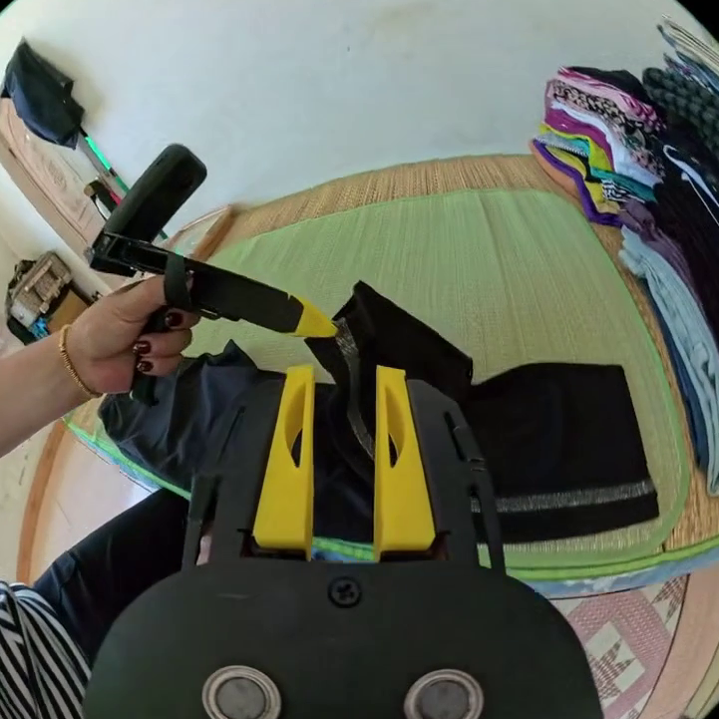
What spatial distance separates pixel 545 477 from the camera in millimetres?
243

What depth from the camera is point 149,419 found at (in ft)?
1.49

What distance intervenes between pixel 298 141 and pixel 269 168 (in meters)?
0.16

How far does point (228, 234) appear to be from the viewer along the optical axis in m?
0.93

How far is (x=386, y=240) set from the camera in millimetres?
570

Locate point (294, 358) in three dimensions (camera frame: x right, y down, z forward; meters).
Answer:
(-0.105, -0.002, 0.448)

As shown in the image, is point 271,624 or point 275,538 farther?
point 275,538

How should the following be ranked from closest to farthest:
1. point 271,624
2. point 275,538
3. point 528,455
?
point 271,624, point 275,538, point 528,455

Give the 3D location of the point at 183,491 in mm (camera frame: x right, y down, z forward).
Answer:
(-269, 199, 348)

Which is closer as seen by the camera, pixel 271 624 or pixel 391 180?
pixel 271 624

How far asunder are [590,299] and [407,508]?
0.46m

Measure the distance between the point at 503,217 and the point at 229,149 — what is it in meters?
0.96

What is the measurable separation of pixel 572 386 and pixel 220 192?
130.1cm

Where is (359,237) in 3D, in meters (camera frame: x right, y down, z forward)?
(0.002, -0.276, 0.607)

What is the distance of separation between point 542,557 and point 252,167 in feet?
4.19

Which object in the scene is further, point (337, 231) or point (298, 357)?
point (337, 231)

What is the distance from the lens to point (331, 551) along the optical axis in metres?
0.26

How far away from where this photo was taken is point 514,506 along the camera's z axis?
23.9 centimetres

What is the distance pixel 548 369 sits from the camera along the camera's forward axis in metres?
0.30

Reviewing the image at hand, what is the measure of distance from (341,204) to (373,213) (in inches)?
5.82

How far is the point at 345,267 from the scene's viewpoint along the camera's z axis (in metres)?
0.56

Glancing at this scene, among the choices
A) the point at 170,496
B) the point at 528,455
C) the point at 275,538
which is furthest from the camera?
the point at 170,496

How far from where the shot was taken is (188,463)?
365 millimetres
